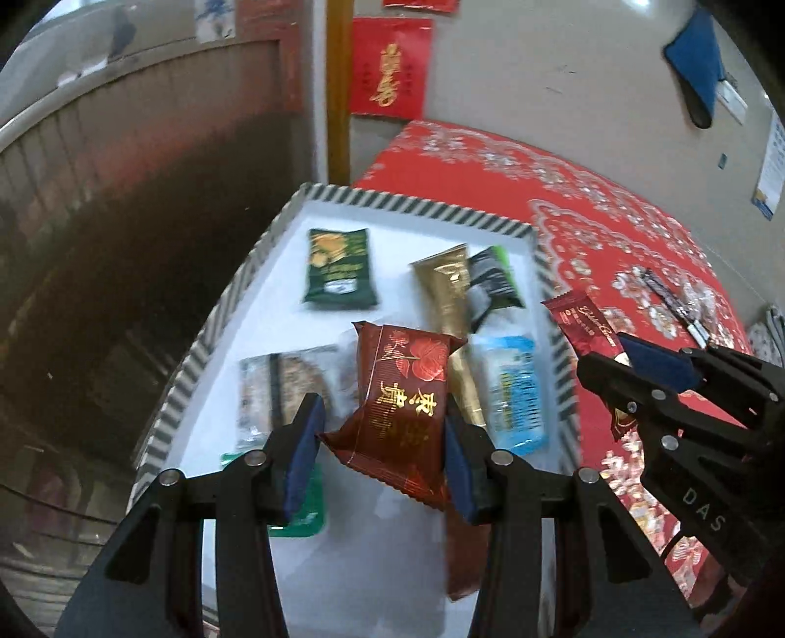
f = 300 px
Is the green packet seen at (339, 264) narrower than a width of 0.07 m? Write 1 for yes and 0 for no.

1

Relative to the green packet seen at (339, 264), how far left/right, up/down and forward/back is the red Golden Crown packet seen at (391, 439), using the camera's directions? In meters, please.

0.034 m right, 0.085 m down and 0.131 m back.

